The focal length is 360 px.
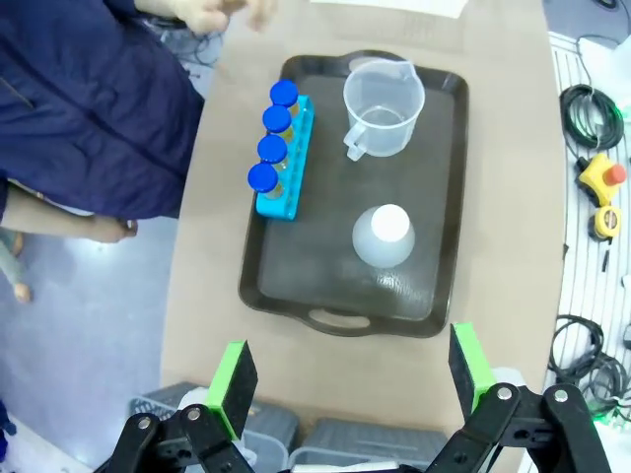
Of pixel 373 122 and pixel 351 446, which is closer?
pixel 351 446

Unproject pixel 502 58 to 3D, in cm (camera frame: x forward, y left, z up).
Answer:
(49.8, -31.4, 31.3)

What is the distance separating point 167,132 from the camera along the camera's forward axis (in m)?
0.57

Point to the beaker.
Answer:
(383,106)

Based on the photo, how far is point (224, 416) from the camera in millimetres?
103

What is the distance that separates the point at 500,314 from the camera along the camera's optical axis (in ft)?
1.52

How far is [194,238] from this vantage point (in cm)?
53.3

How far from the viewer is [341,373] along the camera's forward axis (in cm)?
48.5

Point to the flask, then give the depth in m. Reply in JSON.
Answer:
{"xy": [385, 234], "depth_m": 0.351}

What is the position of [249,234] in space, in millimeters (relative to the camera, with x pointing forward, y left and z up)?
(487, 93, 11)

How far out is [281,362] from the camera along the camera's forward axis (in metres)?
0.50

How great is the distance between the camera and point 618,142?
54.8cm

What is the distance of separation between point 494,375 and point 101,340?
6.200 feet

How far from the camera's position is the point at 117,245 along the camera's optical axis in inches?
61.47

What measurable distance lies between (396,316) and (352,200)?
0.571 feet

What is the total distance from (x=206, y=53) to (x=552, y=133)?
1.63 meters

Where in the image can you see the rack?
[287, 163]

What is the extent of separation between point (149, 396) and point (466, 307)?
1.478 feet

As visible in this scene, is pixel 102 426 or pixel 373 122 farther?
pixel 102 426

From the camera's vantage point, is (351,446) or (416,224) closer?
(351,446)
